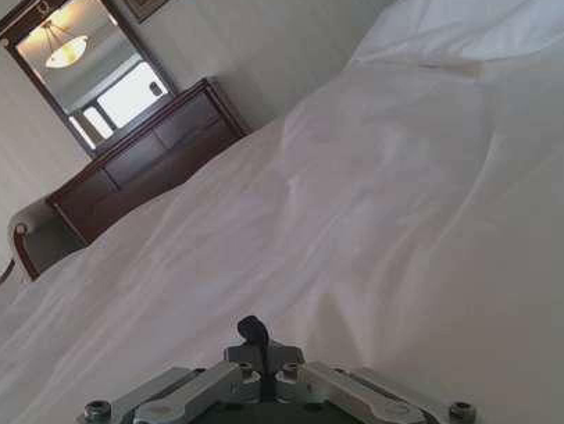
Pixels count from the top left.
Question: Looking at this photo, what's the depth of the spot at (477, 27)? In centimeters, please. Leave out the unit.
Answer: 65.8

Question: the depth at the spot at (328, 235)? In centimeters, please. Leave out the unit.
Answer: 40.3

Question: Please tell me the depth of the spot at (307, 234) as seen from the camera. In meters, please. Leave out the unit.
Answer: 0.442

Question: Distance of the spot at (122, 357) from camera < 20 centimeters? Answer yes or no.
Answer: No.

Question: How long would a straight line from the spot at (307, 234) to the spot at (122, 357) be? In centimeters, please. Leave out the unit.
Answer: 18.4

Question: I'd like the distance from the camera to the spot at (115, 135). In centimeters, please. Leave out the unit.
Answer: 335.1

